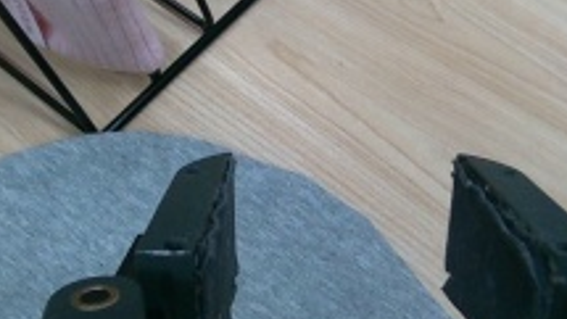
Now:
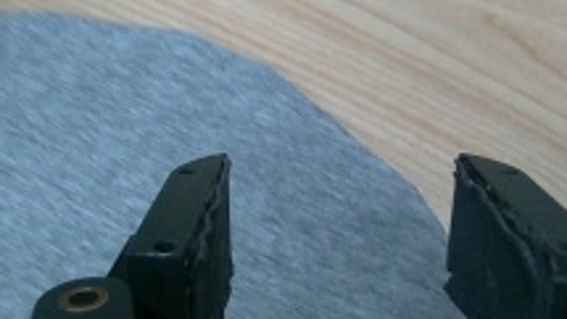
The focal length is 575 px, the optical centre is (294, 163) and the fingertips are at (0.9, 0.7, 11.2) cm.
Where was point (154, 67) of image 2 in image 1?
[280, 201]
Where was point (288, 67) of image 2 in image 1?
[376, 216]
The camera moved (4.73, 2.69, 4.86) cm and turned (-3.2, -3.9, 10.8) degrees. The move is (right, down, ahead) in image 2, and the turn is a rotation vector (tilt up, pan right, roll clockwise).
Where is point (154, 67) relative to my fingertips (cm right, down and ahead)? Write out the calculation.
In image 1: (280, 201)
Lens distortion: small
Corrected for the turn = (280, 201) rotated by (3.2, 3.9, -10.8) degrees = (323, 167)
Shift in x = 323 - 154 = 169 px
Pixels from centre = 323 - 294 = 29 px
Depth = (focal length × move right - pixels from centre × move ahead) / shift = (575 × 4.73 - 29 × 4.86) / 169 = (2719.75 - 140.94) / 169 = 2578.81 / 169 = 15.3 cm
Right of the camera = (x - centre x) × depth / focal length = (154 - 294) × 15.3 / 575 = -3.7 cm
Down from the camera = (y - centre y) × depth / focal length = (67 - 163) × 15.3 / 575 = -2.6 cm
Offset = (right, down, depth) - fingertips = (-3.7, -2.6, 15.3) - (0.9, 0.7, 11.2) = (-4.6, -3.3, 4.1) cm
Between the fingers? no
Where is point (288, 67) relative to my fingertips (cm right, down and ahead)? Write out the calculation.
In image 1: (376, 216)
Lens distortion: small
Corrected for the turn = (376, 216) rotated by (3.2, 3.9, -10.8) degrees = (421, 164)
Shift in x = 421 - 288 = 133 px
Pixels from centre = 421 - 294 = 127 px
Depth = (focal length × move right - pixels from centre × move ahead) / shift = (575 × 4.73 - 127 × 4.86) / 133 = (2719.75 - 617.22) / 133 = 2102.53 / 133 = 15.8 cm
Right of the camera = (x - centre x) × depth / focal length = (288 - 294) × 15.8 / 575 = -0.2 cm
Down from the camera = (y - centre y) × depth / focal length = (67 - 163) × 15.8 / 575 = -2.6 cm
Offset = (right, down, depth) - fingertips = (-0.2, -2.6, 15.8) - (0.9, 0.7, 11.2) = (-1.1, -3.3, 4.6) cm
Between the fingers? no
